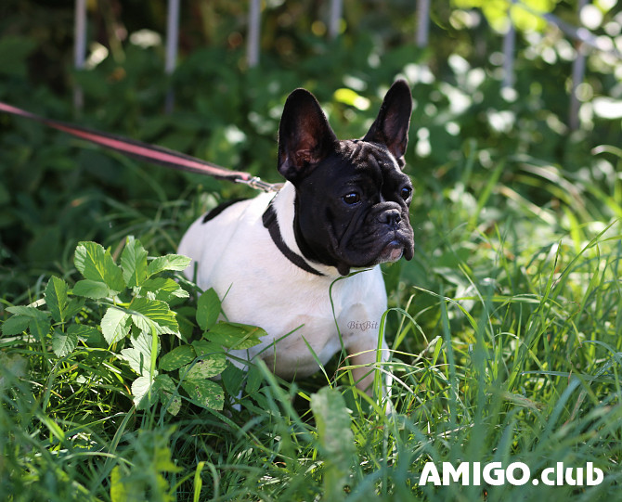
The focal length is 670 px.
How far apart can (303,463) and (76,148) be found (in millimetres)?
2728

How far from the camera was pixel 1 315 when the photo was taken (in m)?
2.40

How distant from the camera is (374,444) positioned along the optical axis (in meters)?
1.68

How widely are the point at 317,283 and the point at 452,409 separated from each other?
1.80 feet

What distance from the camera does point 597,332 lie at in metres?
2.27

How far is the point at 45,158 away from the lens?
3.61 meters

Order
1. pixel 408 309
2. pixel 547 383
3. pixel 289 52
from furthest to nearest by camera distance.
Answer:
pixel 289 52, pixel 408 309, pixel 547 383

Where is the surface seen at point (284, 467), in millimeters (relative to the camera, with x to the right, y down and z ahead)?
(-71, 581, 1806)

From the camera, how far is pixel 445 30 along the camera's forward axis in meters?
4.99

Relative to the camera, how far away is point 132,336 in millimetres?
1795

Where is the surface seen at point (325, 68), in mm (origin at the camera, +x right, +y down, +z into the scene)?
(85, -1083, 3982)

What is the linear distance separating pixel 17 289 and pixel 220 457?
1.54 meters

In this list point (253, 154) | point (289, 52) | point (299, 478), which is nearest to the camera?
point (299, 478)

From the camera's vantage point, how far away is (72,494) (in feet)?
4.54

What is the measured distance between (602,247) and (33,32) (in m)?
3.82

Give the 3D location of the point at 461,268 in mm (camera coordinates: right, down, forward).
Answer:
(535, 63, 2383)

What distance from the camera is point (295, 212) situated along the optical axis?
1.92 m

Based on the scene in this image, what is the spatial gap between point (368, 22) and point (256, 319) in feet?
11.2

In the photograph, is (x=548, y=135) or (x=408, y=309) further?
(x=548, y=135)

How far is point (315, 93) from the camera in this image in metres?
3.79

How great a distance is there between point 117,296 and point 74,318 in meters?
0.14

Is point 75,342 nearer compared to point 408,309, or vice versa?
point 75,342

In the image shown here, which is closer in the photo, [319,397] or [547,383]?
[319,397]
